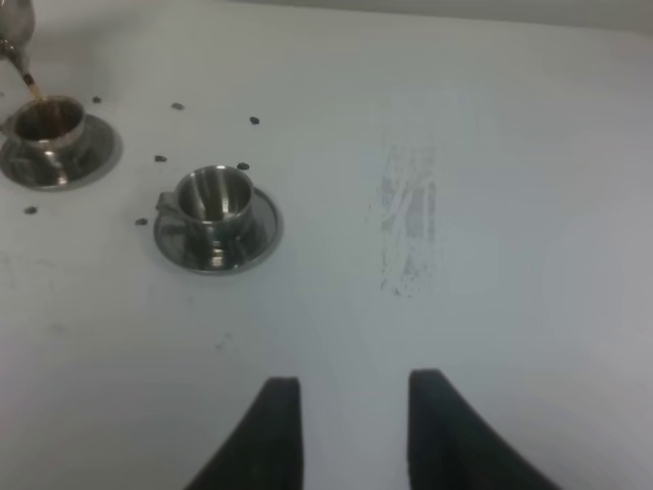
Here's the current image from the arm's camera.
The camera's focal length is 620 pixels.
viewer distance to the spot at pixel (205, 30) - 0.674 meters
range to the spot at pixel (229, 340) - 0.421 meters
front-most of the spot at pixel (249, 292), the spot at pixel (84, 88) - The spot at pixel (249, 292)
